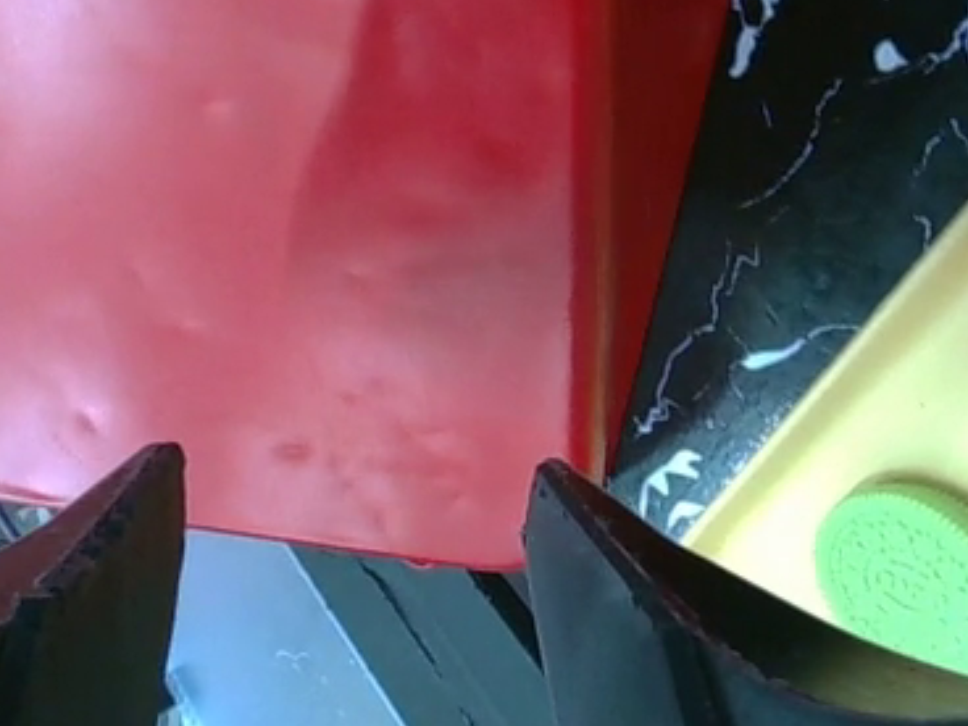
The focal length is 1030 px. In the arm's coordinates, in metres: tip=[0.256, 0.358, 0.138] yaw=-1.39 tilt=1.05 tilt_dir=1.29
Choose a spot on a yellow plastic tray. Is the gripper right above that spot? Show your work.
Yellow plastic tray: at (940, 393)
Spot straight below the gripper: (533, 402)
Gap right in the image ≈ 0.020 m
Gap up in the image ≈ -0.017 m
Image right, in the arm's axes = (cos(yaw), sin(yaw)) = (cos(-1.39), sin(-1.39)) = (0.180, -0.984)
Image up, in the arm's axes = (-sin(yaw), cos(yaw)) = (0.984, 0.180)
Move = gap right · image right + gap up · image up = 0.020 · (0.180, -0.984) + (-0.017) · (0.984, 0.180) = (-0.013, -0.023) m
Goal = tip + move = (0.256, 0.358) + (-0.013, -0.023) = (0.243, 0.335) m
Length of the move = √((-0.013)² + (-0.023)²) = 0.026 m
Lined up (within 0.02 m)? 0.026 ≥ 0.02, so no
